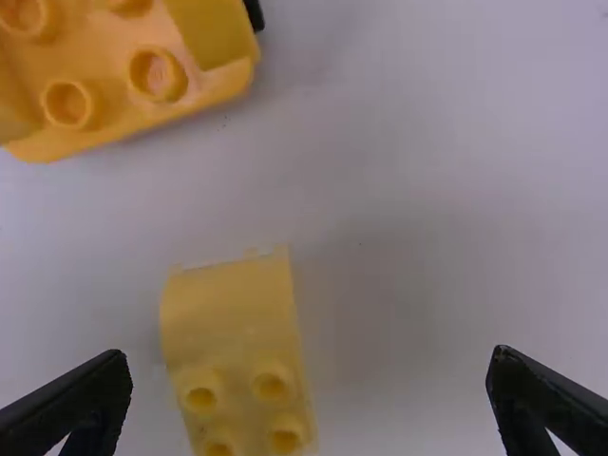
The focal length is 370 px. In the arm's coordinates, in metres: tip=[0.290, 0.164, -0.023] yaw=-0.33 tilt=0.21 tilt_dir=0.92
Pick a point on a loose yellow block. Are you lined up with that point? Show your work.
Loose yellow block: pixel (233, 328)
Going straight down, the gripper lands at: (307, 369)
Gap right in the image ≈ -0.017 m
Gap up in the image ≈ 0.016 m
Image right, in the arm's axes = (cos(yaw), sin(yaw)) = (cos(-0.33), sin(-0.33)) = (0.946, -0.324)
Image up, in the arm's axes = (-sin(yaw), cos(yaw)) = (0.324, 0.946)
Move = gap right * image right + gap up * image up = -0.017 * (0.946, -0.324) + 0.016 * (0.324, 0.946) = (-0.011, 0.021) m
New position = tip + move = (0.290, 0.164) + (-0.011, 0.021) = (0.279, 0.185) m
Distance to move = sqrt((-0.011)^2 + 0.021^2) = 0.024 m
Lined up (within 0.02 m)? 0.024 >= 0.02, so no
